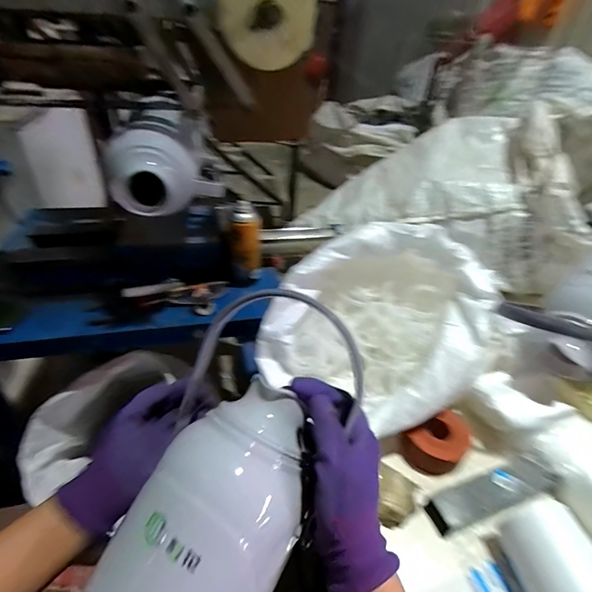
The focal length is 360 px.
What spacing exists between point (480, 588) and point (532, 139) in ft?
2.96

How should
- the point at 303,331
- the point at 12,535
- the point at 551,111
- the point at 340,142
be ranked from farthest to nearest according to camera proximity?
the point at 340,142 → the point at 551,111 → the point at 303,331 → the point at 12,535

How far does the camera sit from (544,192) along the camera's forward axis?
77.2 centimetres

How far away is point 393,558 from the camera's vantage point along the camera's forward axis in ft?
0.94

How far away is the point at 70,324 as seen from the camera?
0.66 meters

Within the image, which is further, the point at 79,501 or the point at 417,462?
the point at 417,462

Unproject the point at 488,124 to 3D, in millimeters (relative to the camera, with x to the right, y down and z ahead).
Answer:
(554, -493, 1035)

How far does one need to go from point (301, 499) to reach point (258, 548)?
0.05 metres

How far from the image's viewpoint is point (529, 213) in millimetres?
820

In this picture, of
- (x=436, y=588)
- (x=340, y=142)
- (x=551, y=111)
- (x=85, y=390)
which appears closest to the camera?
(x=436, y=588)

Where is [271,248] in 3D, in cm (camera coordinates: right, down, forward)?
(-5.6, -10.7, 80.8)

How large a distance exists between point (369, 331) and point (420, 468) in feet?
0.77

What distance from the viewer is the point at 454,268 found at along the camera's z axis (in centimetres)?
60.3

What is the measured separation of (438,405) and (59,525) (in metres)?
0.47

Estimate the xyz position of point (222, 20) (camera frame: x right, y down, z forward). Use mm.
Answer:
(-102, -382, 500)

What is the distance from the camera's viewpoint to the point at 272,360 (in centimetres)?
60.6

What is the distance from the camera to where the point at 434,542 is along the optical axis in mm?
473

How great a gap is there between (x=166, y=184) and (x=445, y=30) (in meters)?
1.67

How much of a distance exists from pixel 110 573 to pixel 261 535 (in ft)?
0.39

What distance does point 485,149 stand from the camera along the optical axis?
3.285 feet

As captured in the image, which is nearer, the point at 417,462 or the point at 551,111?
the point at 417,462

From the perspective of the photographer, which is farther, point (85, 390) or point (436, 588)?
point (85, 390)

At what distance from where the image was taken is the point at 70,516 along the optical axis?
1.126 ft
